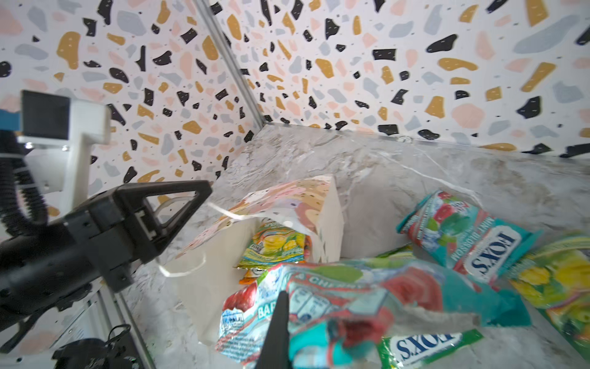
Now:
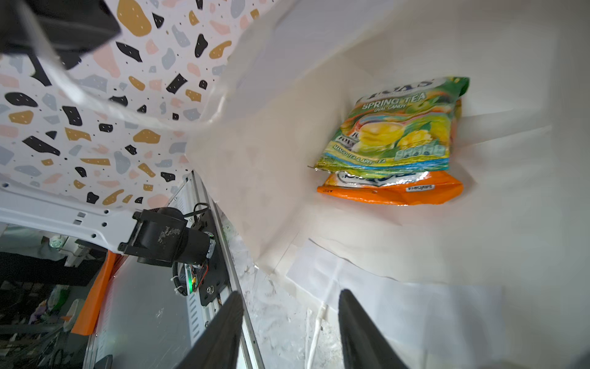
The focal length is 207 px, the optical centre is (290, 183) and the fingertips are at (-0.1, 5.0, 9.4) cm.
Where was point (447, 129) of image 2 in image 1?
[303, 239]
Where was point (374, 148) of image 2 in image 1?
[272, 251]
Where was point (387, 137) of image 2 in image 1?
[278, 244]
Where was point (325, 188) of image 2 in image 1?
[244, 280]
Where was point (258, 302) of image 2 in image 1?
out of view
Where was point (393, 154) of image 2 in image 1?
[281, 254]
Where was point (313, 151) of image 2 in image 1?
[236, 256]
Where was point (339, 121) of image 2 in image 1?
[251, 234]
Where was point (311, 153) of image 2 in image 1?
[234, 258]
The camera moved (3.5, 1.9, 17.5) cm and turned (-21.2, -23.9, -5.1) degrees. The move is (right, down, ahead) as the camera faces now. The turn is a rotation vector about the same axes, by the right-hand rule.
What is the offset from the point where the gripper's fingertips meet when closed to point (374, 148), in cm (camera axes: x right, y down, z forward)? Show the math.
Match in image 1: (272, 251)
Lens distortion: small, but non-square pixels can throw off triangulation
Depth ≈ 23.2 cm
Right of the camera ≈ 9.4 cm
Down from the camera ≈ -3.7 cm
Offset = (right, down, depth) − fingertips = (9.4, -3.7, 23.2) − (-0.1, 5.0, 9.4) = (9.5, -8.7, 13.8) cm
Between the fingers? no
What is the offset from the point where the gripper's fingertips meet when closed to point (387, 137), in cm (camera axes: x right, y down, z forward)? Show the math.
Match in image 1: (278, 244)
Lens distortion: small, but non-square pixels can throw off triangulation
Depth ≈ 22.9 cm
Right of the camera ≈ 10.7 cm
Down from the camera ≈ -4.7 cm
Offset = (right, down, depth) − fingertips = (10.7, -4.7, 22.9) − (-0.1, 5.0, 9.4) = (10.8, -9.7, 13.5) cm
Between the fingers? no
